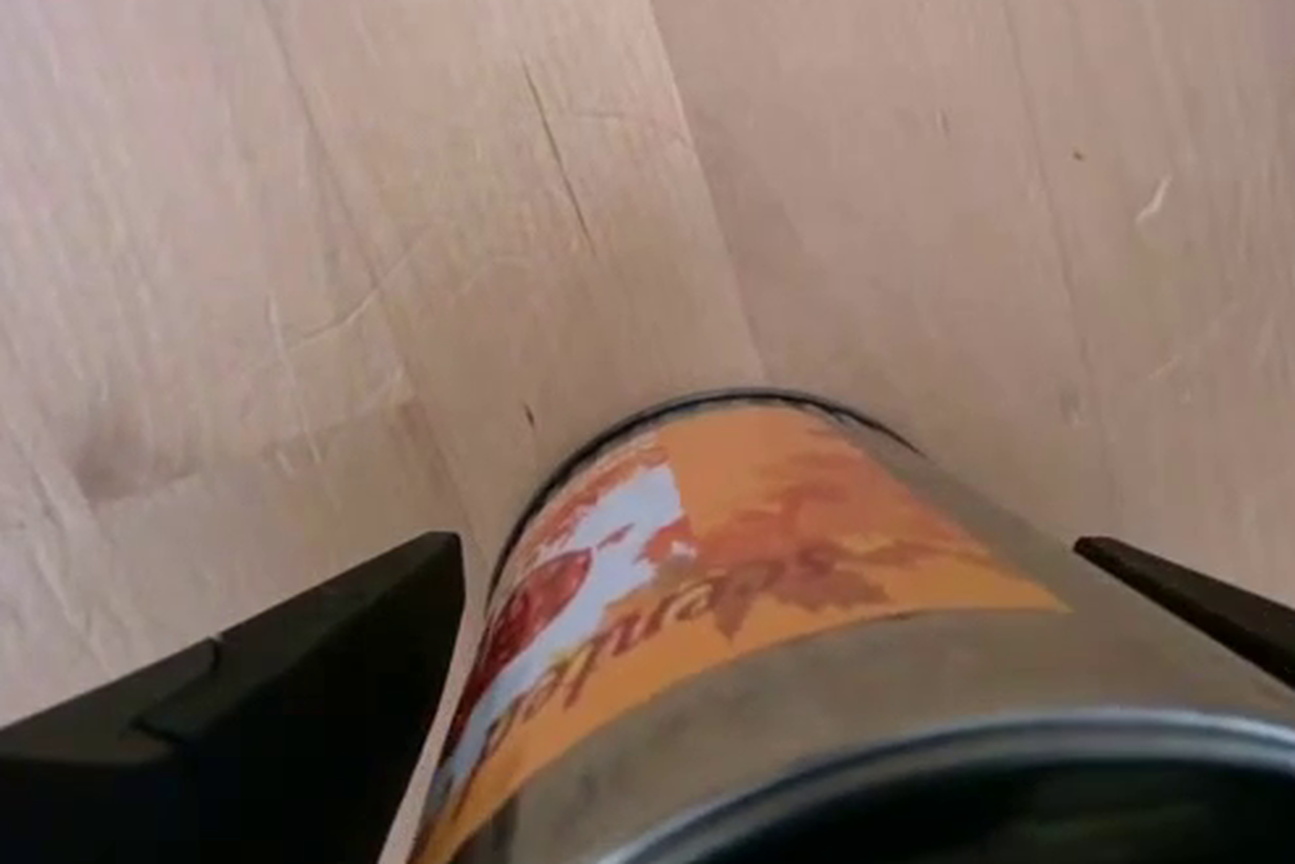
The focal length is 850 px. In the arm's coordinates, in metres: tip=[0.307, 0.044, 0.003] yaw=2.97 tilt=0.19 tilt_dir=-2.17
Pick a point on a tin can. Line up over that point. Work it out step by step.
Tin can: at (820, 695)
Where the gripper would land: (779, 571)
Offset right in the image ≈ -0.007 m, after correcting for the viewing angle (in raw pixels, the point is right of the landing spot)
Offset up in the image ≈ 0.011 m, after correcting for the viewing angle (in raw pixels, the point is below the landing spot)
Image right, in the arm's axes = (cos(yaw), sin(yaw)) = (cos(2.97), sin(2.97)) = (-0.985, 0.171)
Image up, in the arm's axes = (-sin(yaw), cos(yaw)) = (-0.171, -0.985)
Move = offset right * image right + offset up * image up = -0.007 * (-0.985, 0.171) + 0.011 * (-0.171, -0.985) = (0.005, -0.012) m
Target = tip + move = (0.307, 0.044) + (0.005, -0.012) = (0.312, 0.032) m
Distance to move = sqrt(0.005^2 + (-0.012)^2) = 0.013 m
Lined up to begin with (within 0.02 m)? 0.013 < 0.02, so yes
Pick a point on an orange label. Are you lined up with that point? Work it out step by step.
Orange label: at (733, 540)
Where the gripper would land: (779, 571)
Offset right in the image ≈ -0.010 m
Offset up in the image ≈ 0.015 m
Image right, in the arm's axes = (cos(yaw), sin(yaw)) = (cos(2.97), sin(2.97)) = (-0.985, 0.171)
Image up, in the arm's axes = (-sin(yaw), cos(yaw)) = (-0.171, -0.985)
Move = offset right * image right + offset up * image up = -0.010 * (-0.985, 0.171) + 0.015 * (-0.171, -0.985) = (0.007, -0.016) m
Target = tip + move = (0.307, 0.044) + (0.007, -0.016) = (0.314, 0.028) m
Distance to move = sqrt(0.007^2 + (-0.016)^2) = 0.017 m
Lined up (within 0.02 m)? 0.017 < 0.02, so yes
